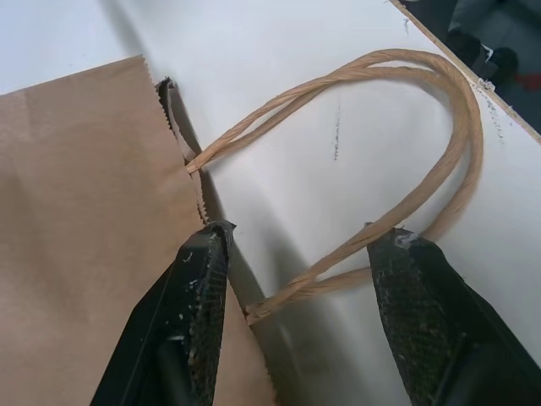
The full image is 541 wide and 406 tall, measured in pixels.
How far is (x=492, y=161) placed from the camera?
0.301 feet

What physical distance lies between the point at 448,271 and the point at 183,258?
2.43 inches

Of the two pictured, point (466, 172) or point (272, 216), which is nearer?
point (466, 172)

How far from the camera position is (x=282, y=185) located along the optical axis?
12.9cm

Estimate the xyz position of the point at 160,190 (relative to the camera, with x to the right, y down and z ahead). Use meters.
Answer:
(-0.044, -0.005, 0.134)

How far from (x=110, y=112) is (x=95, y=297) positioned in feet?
0.249

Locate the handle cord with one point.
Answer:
(397, 211)

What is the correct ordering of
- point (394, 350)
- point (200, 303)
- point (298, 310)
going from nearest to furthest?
point (200, 303)
point (394, 350)
point (298, 310)

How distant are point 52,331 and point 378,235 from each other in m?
0.114

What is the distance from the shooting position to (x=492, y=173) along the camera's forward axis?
0.091m

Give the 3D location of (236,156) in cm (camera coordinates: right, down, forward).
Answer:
(-1.5, -2.0, 14.3)

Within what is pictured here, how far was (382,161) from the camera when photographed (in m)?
0.108

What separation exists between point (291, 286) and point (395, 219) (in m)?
0.044

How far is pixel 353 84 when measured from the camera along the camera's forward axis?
11.8cm

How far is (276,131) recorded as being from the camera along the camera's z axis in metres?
0.134

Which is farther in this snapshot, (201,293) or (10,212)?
(10,212)

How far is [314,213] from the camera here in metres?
0.120

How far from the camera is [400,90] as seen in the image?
0.109 metres
